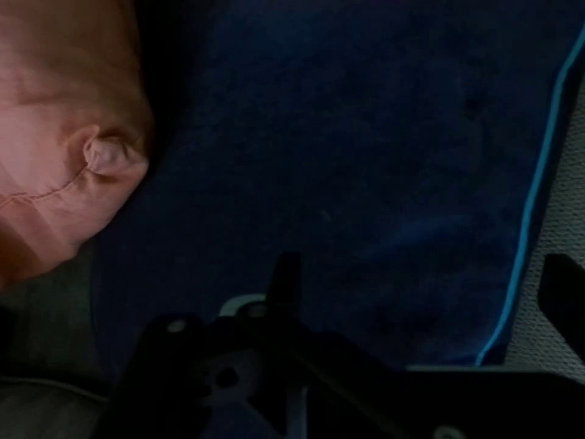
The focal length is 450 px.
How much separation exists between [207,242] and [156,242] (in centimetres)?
4.8

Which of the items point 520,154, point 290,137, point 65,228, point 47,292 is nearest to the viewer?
point 520,154

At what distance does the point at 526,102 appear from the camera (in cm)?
18.4

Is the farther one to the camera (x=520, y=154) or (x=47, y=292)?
(x=47, y=292)

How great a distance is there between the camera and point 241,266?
0.265 m

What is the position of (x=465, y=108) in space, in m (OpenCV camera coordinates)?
(0.076, -0.048, 0.189)

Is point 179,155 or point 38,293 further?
point 38,293

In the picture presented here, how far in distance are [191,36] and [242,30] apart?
0.166ft

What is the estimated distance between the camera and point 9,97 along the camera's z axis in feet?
0.878

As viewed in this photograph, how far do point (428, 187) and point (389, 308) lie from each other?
6.3cm

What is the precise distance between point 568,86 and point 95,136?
24.3cm

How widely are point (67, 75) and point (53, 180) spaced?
6.2cm

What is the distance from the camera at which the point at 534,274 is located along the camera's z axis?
0.242 metres

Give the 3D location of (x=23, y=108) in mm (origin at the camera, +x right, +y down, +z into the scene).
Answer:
(-150, -62, 266)

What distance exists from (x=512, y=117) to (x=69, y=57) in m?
0.248

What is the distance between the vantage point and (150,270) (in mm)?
314

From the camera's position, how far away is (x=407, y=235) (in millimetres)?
210

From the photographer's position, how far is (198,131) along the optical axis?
0.278 m

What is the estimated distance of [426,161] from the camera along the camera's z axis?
0.659 ft

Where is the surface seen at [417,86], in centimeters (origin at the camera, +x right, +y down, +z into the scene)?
(5.7, -6.0, 19.8)

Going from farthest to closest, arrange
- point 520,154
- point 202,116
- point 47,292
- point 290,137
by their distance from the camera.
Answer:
point 47,292 > point 202,116 > point 290,137 > point 520,154

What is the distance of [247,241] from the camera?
26.1cm

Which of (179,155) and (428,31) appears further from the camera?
(179,155)
